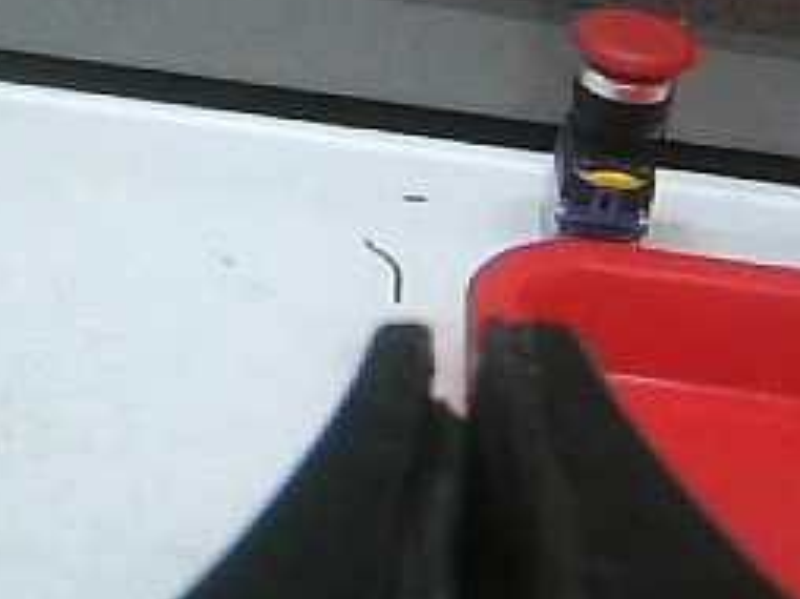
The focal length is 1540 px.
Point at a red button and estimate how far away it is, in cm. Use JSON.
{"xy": [628, 42], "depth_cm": 46.1}
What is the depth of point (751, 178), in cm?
56.6
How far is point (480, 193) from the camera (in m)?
0.519
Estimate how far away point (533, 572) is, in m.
0.088
